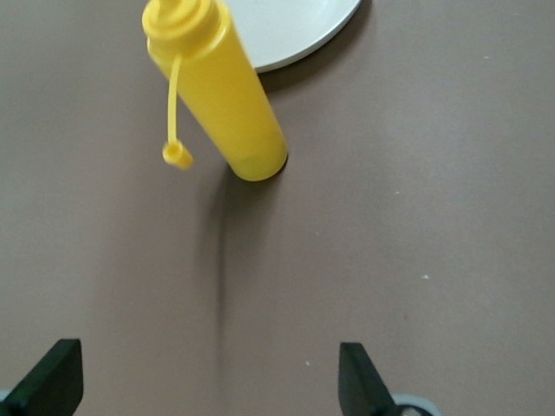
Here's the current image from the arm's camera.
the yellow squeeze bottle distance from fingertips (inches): 5.5
